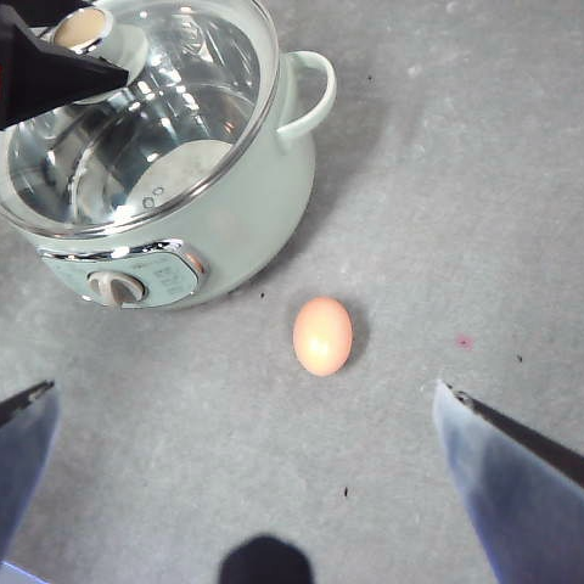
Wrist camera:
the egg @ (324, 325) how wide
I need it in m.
Just about 0.042 m.
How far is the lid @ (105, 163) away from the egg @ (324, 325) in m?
approx 0.263 m
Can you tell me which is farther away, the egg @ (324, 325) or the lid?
The lid, by depth.
